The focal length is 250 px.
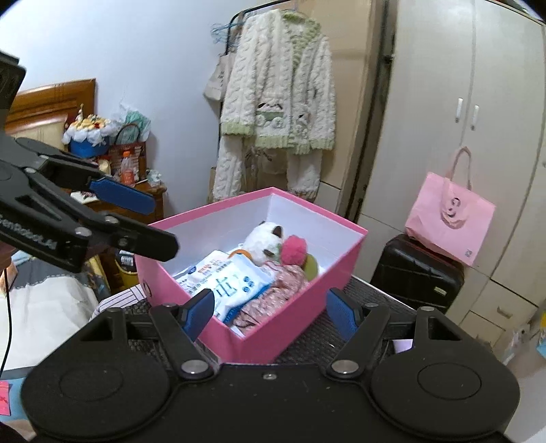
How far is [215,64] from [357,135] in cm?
94.2

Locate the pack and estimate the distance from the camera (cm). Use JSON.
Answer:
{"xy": [235, 283], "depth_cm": 32.5}

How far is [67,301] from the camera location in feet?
1.740

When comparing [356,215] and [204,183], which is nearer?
[356,215]

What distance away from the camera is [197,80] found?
124.9cm

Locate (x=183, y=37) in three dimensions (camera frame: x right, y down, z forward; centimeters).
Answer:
(-48.5, -112.7, 104.3)

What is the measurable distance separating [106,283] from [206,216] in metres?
0.744

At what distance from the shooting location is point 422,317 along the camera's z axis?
3.08 inches

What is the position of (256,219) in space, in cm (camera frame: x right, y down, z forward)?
(-2.5, -3.3, 48.0)

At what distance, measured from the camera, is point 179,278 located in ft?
1.217

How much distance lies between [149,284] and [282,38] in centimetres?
102.2

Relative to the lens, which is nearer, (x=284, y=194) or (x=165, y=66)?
(x=284, y=194)

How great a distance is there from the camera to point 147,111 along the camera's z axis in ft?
3.843

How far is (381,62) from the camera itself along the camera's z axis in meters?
0.984

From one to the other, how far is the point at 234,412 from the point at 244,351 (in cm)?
16.8

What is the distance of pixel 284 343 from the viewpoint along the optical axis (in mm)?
286

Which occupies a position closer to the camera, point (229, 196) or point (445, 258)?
point (445, 258)

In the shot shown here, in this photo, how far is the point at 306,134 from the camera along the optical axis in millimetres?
1116
